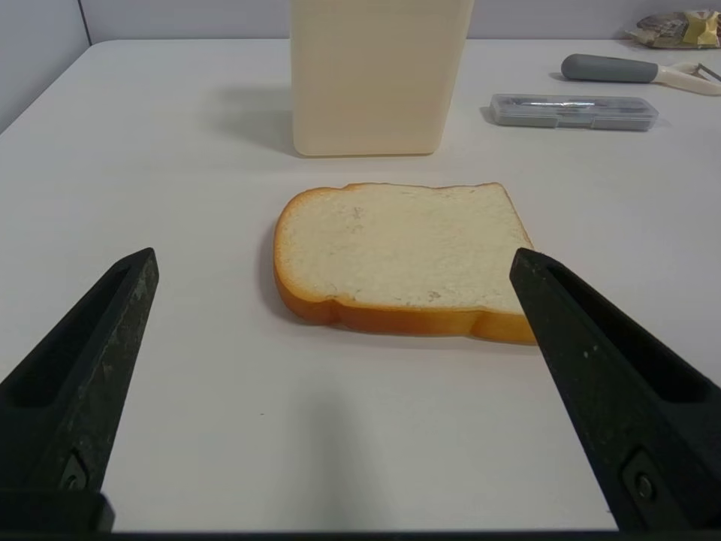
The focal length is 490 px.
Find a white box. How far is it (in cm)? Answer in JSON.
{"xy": [373, 75], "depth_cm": 31.3}
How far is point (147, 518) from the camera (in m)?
0.169
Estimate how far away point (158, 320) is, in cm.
23.9
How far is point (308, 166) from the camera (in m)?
0.348
